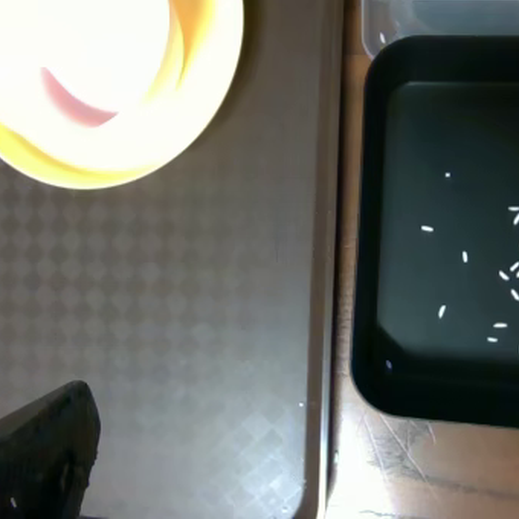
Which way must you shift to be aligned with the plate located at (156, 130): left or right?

Left

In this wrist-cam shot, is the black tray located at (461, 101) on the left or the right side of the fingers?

Right

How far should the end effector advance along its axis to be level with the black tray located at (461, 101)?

8.4in

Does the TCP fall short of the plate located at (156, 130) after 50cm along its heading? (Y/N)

N

